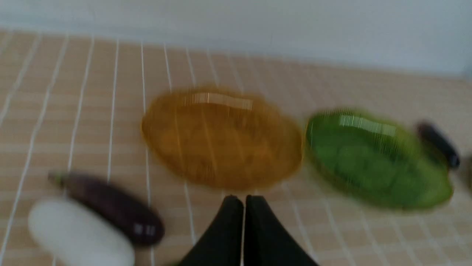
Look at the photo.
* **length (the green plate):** 19.9cm
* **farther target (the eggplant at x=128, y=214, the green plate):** the green plate
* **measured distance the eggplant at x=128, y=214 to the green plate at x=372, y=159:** 30.7cm
